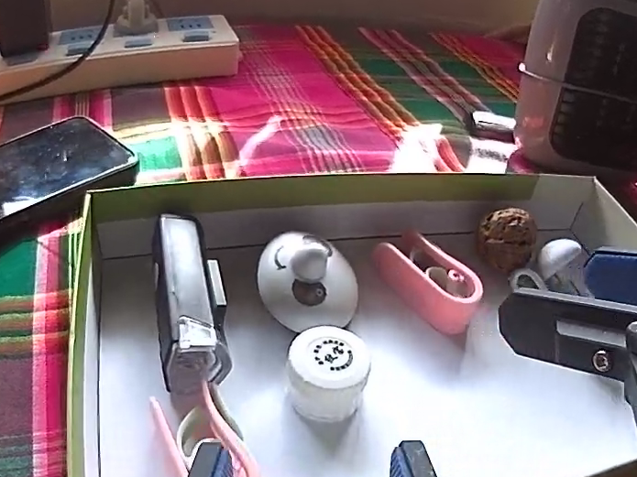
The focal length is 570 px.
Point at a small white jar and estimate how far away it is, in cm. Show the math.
Location: (328, 373)
Edges: (328, 326), (328, 424)
Size in pixels = 424 - 326 = 98 px
Real size ≈ 3.2 cm
Depth = focal length × real size / size in pixels = 570 × 3.2 / 98 = 18.6 cm
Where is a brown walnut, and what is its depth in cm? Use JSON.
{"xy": [507, 235], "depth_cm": 22.8}
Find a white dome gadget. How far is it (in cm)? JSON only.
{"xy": [307, 281], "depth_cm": 20.0}
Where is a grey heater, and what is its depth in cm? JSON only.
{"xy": [609, 78], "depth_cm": 27.1}
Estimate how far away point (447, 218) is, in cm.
25.1
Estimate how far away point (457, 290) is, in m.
0.218
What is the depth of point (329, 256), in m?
0.211
